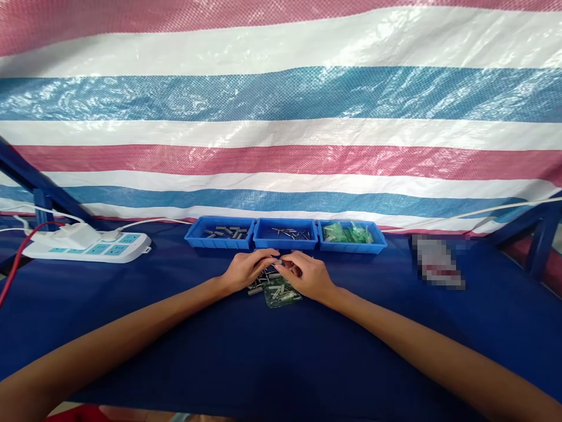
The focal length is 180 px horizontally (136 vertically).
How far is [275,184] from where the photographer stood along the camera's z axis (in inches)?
15.71

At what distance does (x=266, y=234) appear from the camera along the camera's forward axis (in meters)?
0.486

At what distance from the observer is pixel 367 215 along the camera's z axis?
0.460 meters

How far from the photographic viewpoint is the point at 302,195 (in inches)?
16.50

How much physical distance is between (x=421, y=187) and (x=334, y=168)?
0.193 meters

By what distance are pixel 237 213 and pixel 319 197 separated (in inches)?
8.41

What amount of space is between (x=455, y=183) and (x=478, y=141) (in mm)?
103

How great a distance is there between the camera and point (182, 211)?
1.633ft

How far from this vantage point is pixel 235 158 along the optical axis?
34.9 cm

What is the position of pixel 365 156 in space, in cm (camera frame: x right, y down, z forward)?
(16.0, -13.6, 34.2)

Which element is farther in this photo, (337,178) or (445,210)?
(445,210)

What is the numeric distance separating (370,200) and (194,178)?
395mm

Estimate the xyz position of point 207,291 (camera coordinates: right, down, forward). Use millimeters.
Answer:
(-125, 182, 314)

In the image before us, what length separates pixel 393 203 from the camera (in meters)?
0.418

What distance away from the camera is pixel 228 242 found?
428mm

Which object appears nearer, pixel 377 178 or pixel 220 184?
pixel 377 178

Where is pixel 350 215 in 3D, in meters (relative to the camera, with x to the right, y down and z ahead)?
(0.176, 0.014, 0.462)

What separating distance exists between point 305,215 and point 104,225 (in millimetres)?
607

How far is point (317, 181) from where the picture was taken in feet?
1.266

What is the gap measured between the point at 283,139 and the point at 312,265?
0.953 feet

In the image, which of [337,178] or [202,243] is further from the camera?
[202,243]
